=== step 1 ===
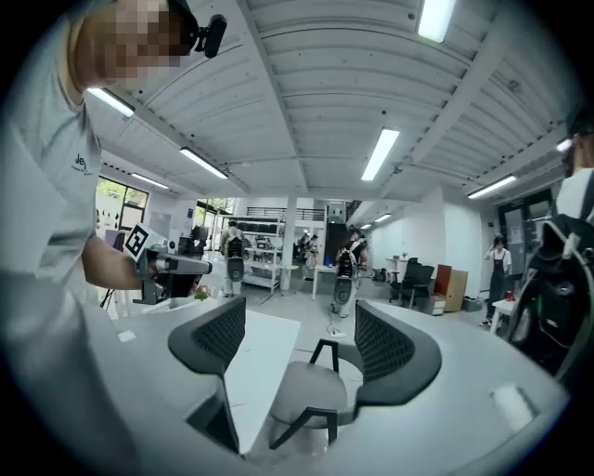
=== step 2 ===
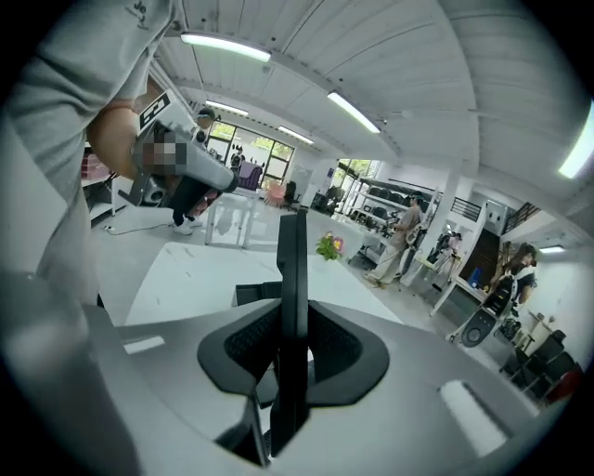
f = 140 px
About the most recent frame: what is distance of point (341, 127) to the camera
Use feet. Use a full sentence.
From where the picture was taken, point (341, 127) is about 10.2 feet away.

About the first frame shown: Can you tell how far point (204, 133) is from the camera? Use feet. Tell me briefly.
Point (204, 133) appears at a camera distance of 6.0 feet.

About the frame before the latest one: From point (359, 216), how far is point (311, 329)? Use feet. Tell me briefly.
The straight-line distance between point (359, 216) and point (311, 329) is 13.4 feet.

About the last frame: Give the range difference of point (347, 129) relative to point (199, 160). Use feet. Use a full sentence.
The offset in depth of point (347, 129) relative to point (199, 160) is 9.7 feet.

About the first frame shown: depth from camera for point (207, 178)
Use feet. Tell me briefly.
The camera is separated from point (207, 178) by 11.8 feet.

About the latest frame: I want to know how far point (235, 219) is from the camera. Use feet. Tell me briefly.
Point (235, 219) is at a depth of 9.1 feet.

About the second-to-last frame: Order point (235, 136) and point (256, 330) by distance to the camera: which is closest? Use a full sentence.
Of point (235, 136) and point (256, 330), the lower depth value goes to point (256, 330).

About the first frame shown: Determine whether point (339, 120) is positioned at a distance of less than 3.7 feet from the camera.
no

